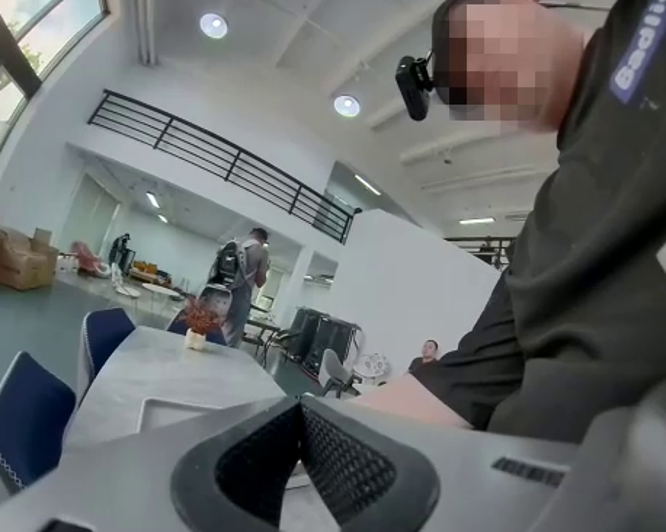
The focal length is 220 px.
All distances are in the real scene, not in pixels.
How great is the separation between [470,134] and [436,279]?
3734 millimetres

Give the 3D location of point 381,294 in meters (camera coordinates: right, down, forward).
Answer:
(0.835, 0.475, 3.739)

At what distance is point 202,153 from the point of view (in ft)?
11.782

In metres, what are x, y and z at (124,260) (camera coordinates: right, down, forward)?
(-5.715, -0.272, 4.472)

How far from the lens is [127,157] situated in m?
2.693

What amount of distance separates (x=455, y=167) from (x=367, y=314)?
460.4 cm

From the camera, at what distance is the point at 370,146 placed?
5.590 m

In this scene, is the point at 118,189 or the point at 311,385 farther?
the point at 118,189

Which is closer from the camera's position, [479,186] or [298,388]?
[298,388]

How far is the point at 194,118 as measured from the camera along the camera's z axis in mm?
3417

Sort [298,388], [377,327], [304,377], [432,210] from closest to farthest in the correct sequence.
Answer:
1. [298,388]
2. [304,377]
3. [377,327]
4. [432,210]

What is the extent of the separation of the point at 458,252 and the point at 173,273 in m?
7.076

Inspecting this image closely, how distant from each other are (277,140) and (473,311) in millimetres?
4807

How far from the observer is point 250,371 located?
90.2cm

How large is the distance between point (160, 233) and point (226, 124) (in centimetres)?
384.3

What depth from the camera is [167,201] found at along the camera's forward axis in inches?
159.37

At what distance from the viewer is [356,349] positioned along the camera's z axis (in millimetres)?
3662

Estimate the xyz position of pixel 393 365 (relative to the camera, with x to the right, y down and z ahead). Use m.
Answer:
(0.925, 1.451, 3.059)

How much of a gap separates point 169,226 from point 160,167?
3.035 meters

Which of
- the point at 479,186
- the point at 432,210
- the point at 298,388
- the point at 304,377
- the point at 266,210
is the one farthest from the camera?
the point at 432,210

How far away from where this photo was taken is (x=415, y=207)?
6.591 metres

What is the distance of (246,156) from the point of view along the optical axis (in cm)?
408.3

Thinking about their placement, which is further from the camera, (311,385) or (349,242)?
(349,242)
